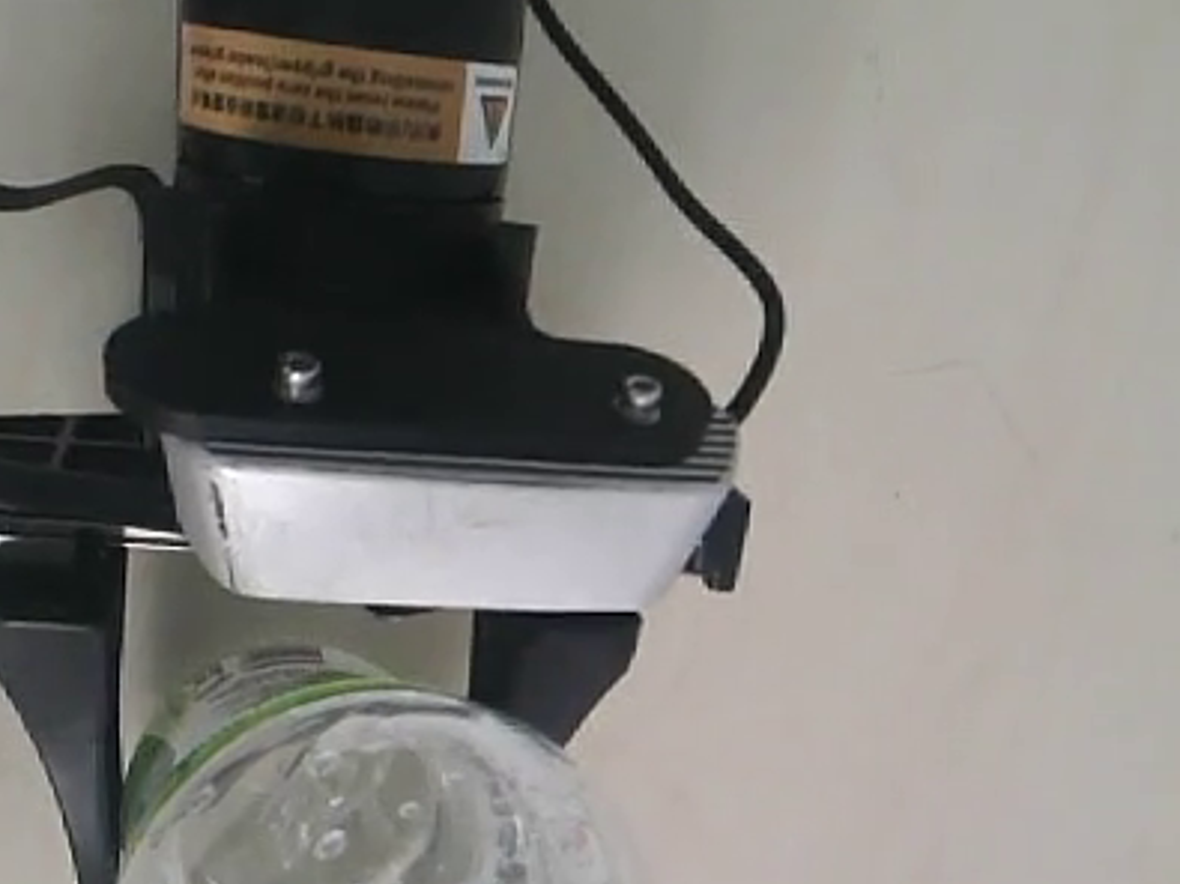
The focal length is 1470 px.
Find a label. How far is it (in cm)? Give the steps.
Position in the image: (249, 85)
Edge pixels: (184, 78), (512, 121)
Span in the image = sqrt((512 - 184)**2 + (121 - 78)**2) = 331 px
Physical span ~ 5.4 cm
Distance = focal length * physical span / span in the image = 1470 * 5.4 / 331 = 24.0 cm
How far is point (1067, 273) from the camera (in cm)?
41.2
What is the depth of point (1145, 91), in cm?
42.3
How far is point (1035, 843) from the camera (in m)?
0.40
